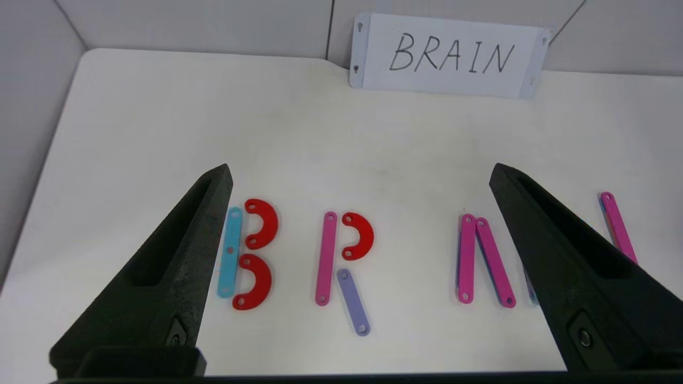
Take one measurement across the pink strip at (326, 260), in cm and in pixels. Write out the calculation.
Physical size ≈ 12.8 cm
Edges: (321, 306), (332, 212)
Apparent size = √((332 − 321)² + (306 − 212)²) = 95 px
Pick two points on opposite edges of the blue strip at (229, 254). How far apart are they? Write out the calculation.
Physical size ≈ 11.8 cm
Edges: (225, 297), (235, 207)
Apparent size = √((235 − 225)² + (297 − 207)²) = 91 px
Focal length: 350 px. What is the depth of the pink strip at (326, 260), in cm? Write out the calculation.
Distance from the camera = focal length × physical size / apparent size = 350 × 12.8 / 95 = 47.2 cm
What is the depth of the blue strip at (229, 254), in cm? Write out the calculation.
Distance from the camera = focal length × physical size / apparent size = 350 × 11.8 / 91 = 45.4 cm
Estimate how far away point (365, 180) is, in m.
0.53
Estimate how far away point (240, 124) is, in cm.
54.3
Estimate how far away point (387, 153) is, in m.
0.55
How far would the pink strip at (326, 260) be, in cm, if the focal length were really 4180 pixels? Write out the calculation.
Distance from the camera = focal length × physical size / apparent size = 4180 × 12.8 / 95 = 563.2 cm
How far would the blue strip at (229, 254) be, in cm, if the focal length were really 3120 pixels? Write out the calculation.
Distance from the camera = focal length × physical size / apparent size = 3120 × 11.8 / 91 = 404.6 cm
